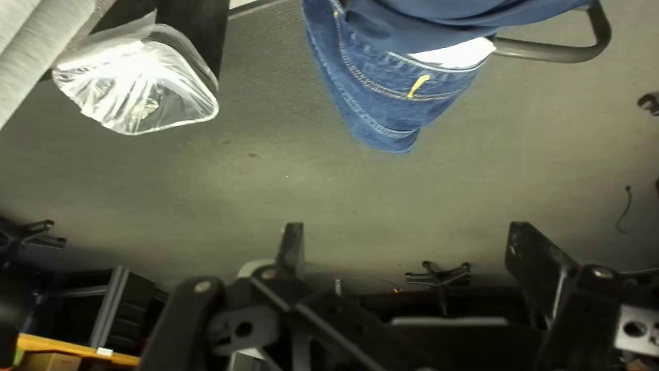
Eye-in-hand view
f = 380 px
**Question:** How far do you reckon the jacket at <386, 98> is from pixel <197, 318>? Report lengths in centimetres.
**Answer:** About 31.4 centimetres apart.

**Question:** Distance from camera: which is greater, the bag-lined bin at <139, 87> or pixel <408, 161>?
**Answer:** Pixel <408, 161>, by depth.

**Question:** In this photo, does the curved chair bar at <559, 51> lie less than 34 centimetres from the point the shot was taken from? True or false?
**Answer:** false

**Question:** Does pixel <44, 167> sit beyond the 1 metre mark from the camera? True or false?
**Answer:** true

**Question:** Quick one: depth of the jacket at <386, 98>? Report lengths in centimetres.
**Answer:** Somewhere near 37.1 centimetres.

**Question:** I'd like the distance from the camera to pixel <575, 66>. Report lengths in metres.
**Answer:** Looks like 1.546 metres.

